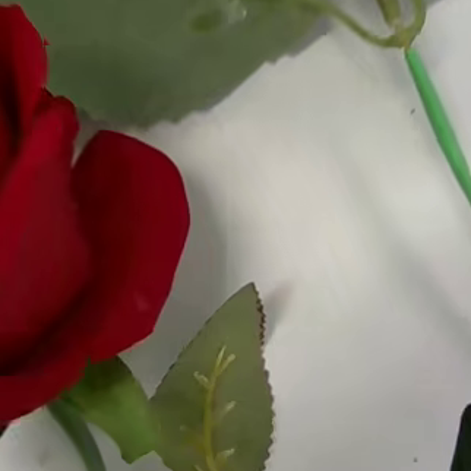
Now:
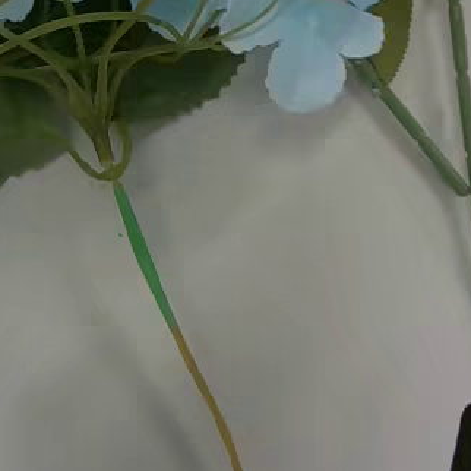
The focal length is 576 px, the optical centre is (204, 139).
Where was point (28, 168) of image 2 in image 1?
[283, 53]
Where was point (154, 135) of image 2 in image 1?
[434, 4]
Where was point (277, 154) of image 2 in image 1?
out of view
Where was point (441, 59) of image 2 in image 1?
out of view
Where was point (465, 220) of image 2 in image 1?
out of view
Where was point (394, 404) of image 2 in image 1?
out of view
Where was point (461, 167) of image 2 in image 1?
out of view
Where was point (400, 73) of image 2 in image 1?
out of view
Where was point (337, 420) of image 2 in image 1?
out of view
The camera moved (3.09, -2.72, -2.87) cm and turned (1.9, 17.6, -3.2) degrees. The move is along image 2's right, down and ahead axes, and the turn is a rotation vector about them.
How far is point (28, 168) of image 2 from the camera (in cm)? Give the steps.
In image 1: (283, 53)
Lens distortion: small
With the camera's turn undone = (283, 53) rotated by (-1.9, -17.6, 3.2) degrees = (109, 72)
Shift in y = 72 - 168 = -96 px
Pixels from centre = 72 - 139 = -67 px
Depth = (focal length * move down - pixels from centre * move ahead) / shift = (576 * (-2.72) - (-67) * (-2.87)) / (-96) = (-1566.72 - 192.29) / (-96) = -1759.01 / (-96) = 18.3 cm
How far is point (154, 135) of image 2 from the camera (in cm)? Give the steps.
In image 1: (434, 4)
Lens distortion: small
With the camera's turn undone = (434, 4) rotated by (-1.9, -17.6, 3.2) degrees = (251, 40)
Shift in x = 251 - 154 = 97 px
Pixels from centre = 251 - 204 = 47 px
Depth = (focal length * move right - pixels from centre * move ahead) / shift = (576 * 3.09 - 47 * (-2.87)) / 97 = (1779.84 - (-134.89)) / 97 = 1914.73 / 97 = 19.7 cm
